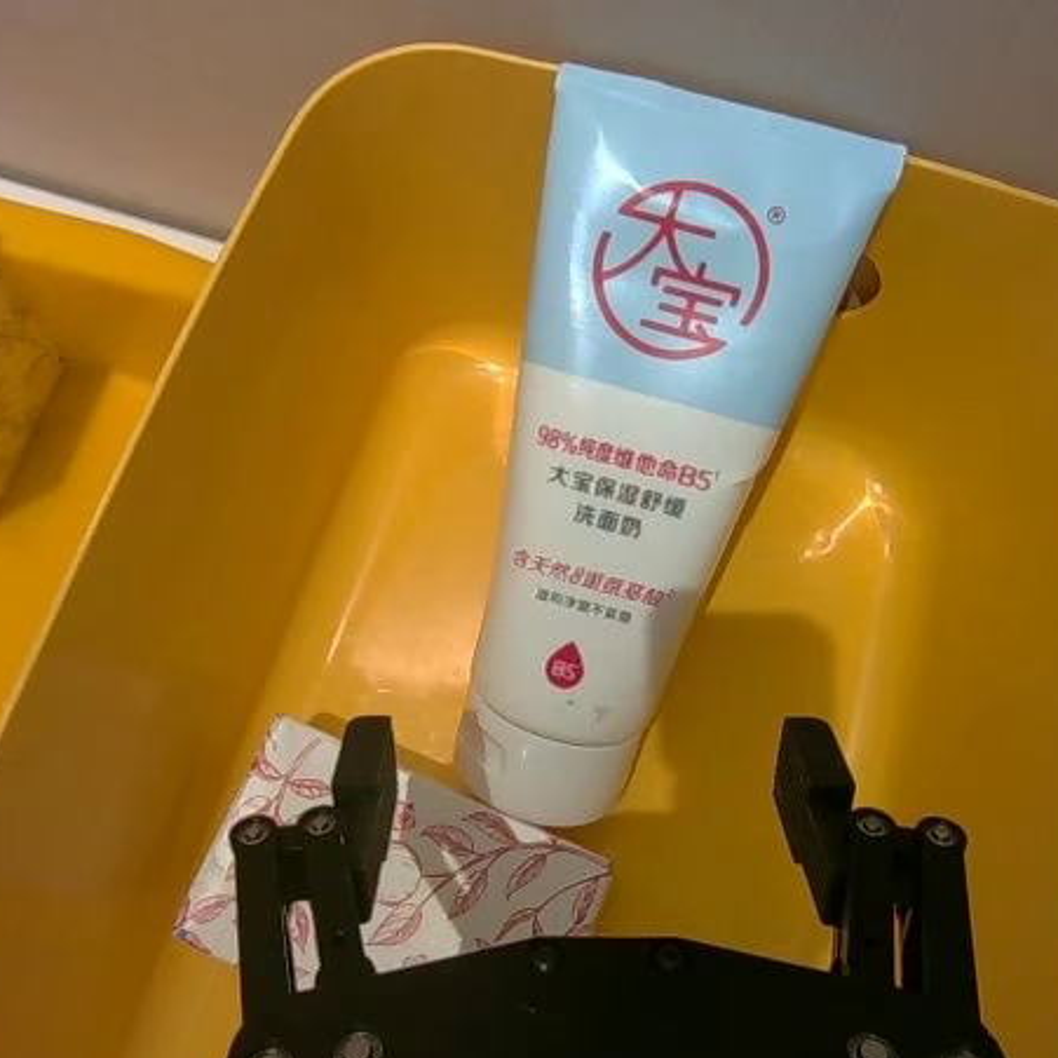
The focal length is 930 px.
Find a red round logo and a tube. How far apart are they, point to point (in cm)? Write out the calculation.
Red round logo: at (665, 282), depth: about 19.3 cm
Tube: at (702, 221), depth: about 18.8 cm
Difference in the image plane: about 1.3 cm
Depth difference = 19.3 - 18.8 = 0.5 cm
Straight-line distance = sqrt(difference in the image plane^2 + depth difference^2) = sqrt(1.3^2 + 0.5^2) = 1.4 cm
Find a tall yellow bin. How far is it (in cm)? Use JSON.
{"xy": [958, 575], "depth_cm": 27.0}
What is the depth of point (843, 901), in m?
0.14
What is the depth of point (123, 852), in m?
0.22
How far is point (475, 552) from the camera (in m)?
0.30
